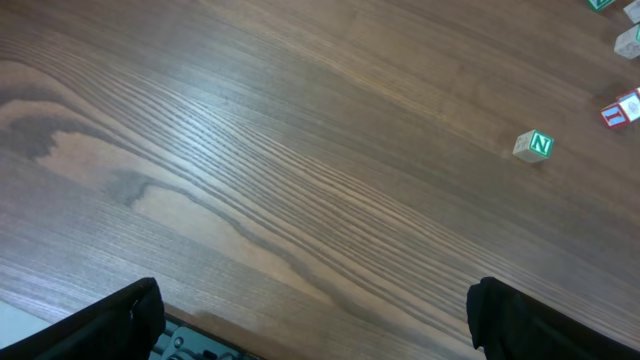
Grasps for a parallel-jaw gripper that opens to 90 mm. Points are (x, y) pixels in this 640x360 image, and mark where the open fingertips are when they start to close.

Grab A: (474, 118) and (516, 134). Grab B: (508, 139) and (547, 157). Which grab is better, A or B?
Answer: B

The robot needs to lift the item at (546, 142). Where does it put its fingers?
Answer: [[515, 122], [546, 171]]

